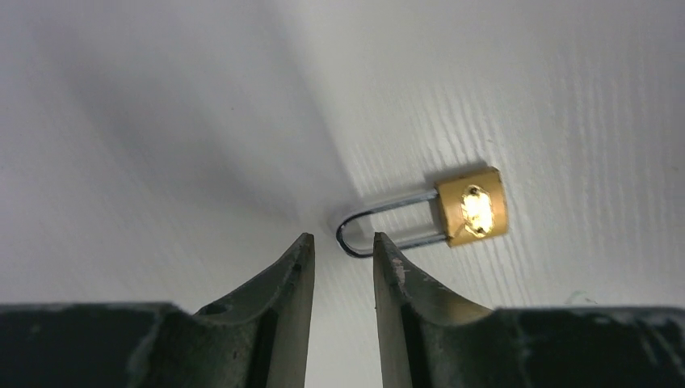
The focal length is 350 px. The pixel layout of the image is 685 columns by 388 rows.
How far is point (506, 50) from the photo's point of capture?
5.30 inches

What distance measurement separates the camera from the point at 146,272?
16.6 cm

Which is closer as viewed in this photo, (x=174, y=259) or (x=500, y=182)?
(x=500, y=182)

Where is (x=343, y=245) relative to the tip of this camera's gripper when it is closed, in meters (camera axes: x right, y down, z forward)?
(0.000, 0.004, 0.010)

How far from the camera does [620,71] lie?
137mm

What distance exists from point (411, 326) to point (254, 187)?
0.107 metres

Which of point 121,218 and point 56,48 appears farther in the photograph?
point 121,218

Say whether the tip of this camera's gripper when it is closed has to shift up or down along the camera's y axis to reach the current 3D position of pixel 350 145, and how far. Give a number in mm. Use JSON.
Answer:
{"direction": "up", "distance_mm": 40}

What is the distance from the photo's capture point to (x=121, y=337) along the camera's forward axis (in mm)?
32

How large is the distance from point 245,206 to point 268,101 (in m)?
0.047

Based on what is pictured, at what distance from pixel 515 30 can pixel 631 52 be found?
47 mm

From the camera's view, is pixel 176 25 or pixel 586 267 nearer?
pixel 176 25

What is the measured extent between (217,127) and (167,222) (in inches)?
2.01

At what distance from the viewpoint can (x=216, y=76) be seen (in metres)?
0.138

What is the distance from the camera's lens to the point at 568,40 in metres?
0.133

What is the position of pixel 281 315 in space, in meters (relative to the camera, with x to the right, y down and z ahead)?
(-0.014, 0.025, 0.073)

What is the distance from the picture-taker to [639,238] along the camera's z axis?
15.9cm

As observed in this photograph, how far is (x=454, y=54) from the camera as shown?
0.444 ft

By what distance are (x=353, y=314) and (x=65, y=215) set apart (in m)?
0.141

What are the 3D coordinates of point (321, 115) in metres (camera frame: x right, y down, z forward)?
(-0.011, -0.033, 0.143)

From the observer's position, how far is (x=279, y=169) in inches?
5.90

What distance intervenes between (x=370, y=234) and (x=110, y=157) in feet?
0.386

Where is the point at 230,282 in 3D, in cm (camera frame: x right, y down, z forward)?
(-5.6, 4.2, 16.7)

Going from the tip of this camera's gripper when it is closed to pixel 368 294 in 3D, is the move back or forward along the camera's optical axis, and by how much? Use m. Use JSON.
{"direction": "forward", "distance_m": 0.020}

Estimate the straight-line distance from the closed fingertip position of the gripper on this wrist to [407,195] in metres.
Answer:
0.034
